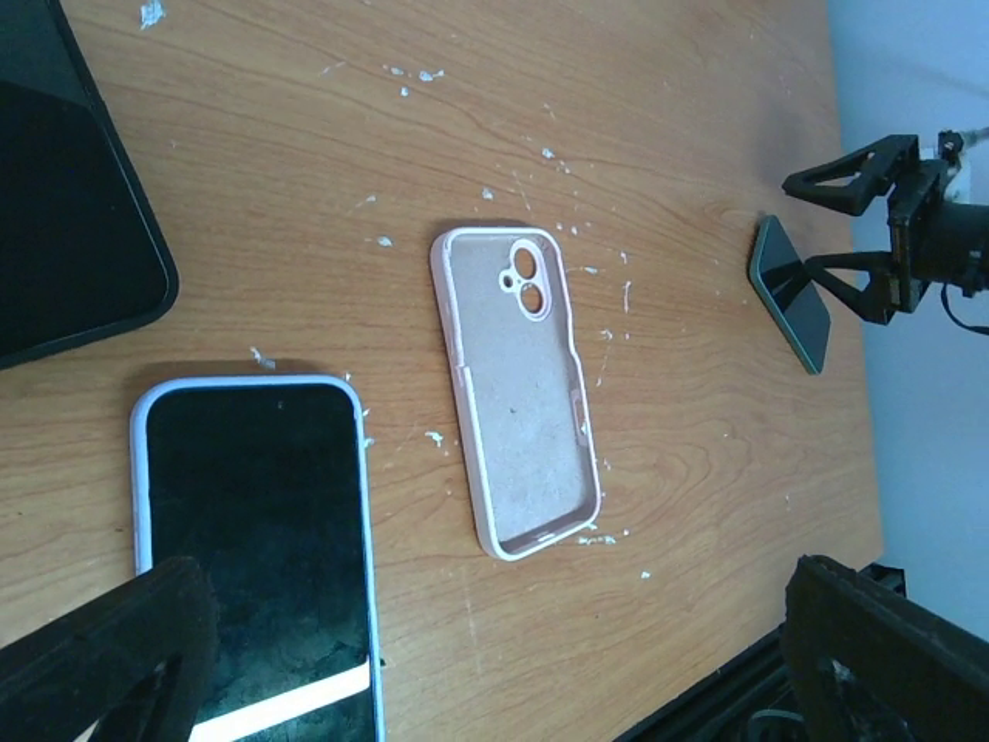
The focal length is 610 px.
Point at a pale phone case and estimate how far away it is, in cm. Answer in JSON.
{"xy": [519, 393], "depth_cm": 29.2}
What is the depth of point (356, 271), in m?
0.243
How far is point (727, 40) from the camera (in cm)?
49.0
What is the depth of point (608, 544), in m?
0.332
